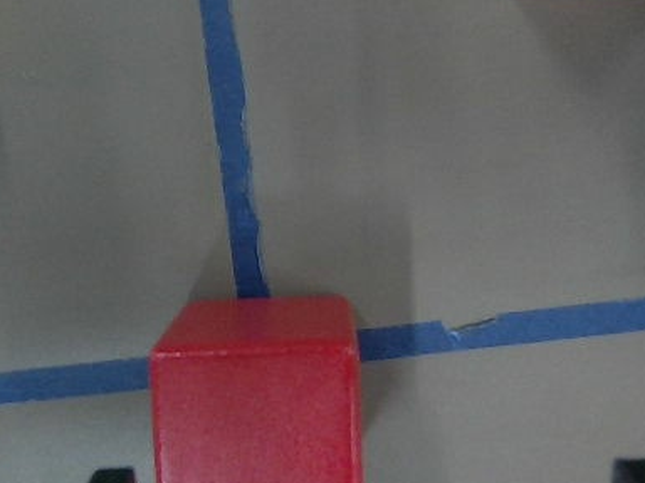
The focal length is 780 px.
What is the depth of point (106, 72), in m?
0.222
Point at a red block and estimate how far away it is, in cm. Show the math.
Pixel: (252, 376)
Edge pixels: (153, 425), (360, 417)
Size in pixels = sqrt((360 - 153)**2 + (425 - 417)**2) = 207 px
True size ~ 4.9 cm
Depth = focal length * true size / size in pixels = 780 * 4.9 / 207 = 18.5 cm
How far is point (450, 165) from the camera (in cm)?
22.3
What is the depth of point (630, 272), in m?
0.225
